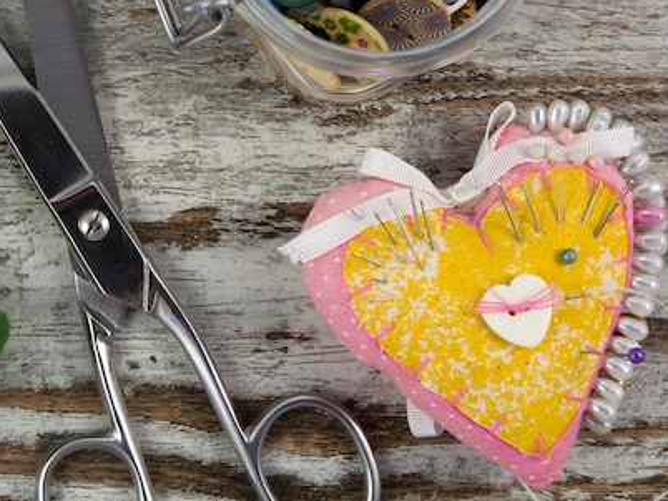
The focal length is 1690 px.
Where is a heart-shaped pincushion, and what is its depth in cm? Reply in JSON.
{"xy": [467, 286], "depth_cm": 44.7}
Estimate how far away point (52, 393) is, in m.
0.472
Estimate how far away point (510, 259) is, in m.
0.447
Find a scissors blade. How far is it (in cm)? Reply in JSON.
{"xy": [34, 131], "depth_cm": 43.9}
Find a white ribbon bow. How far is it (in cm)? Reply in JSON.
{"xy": [454, 193], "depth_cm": 45.7}
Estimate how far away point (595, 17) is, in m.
0.480
